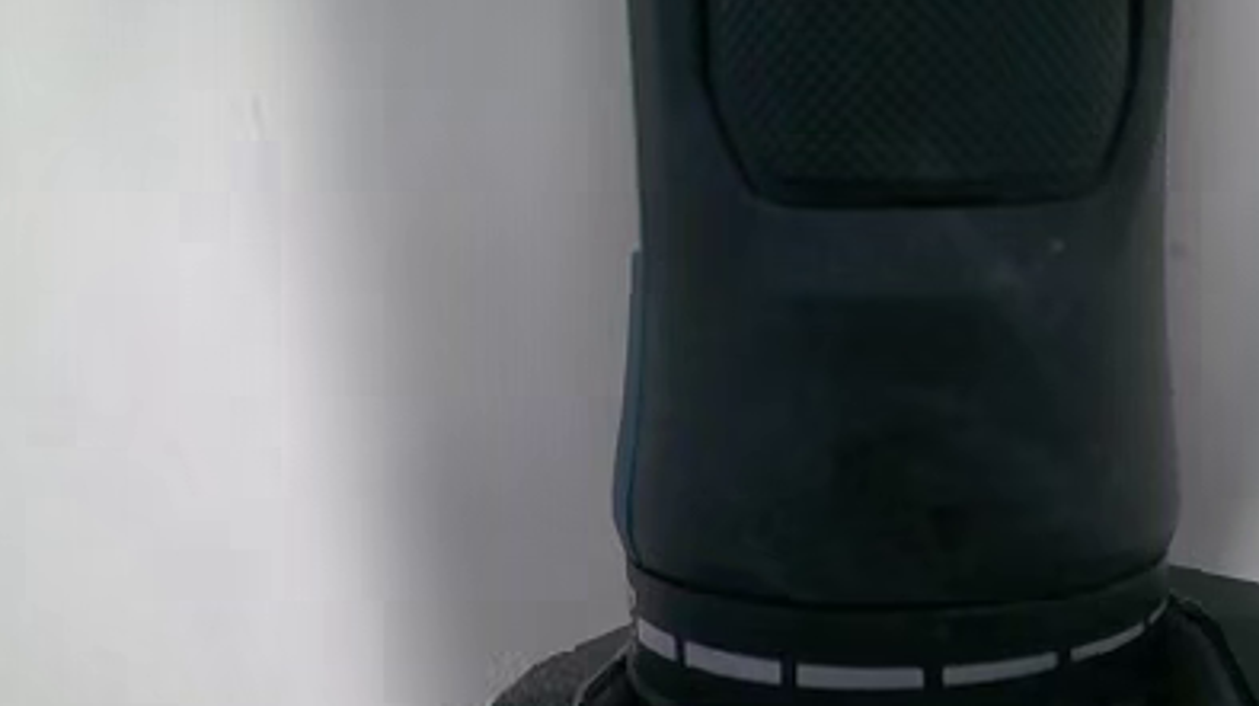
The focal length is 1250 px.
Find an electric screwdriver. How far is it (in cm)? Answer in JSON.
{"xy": [896, 471], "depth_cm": 7.1}
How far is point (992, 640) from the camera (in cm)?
7.3
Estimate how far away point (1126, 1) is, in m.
0.07
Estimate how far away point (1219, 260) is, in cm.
10.0
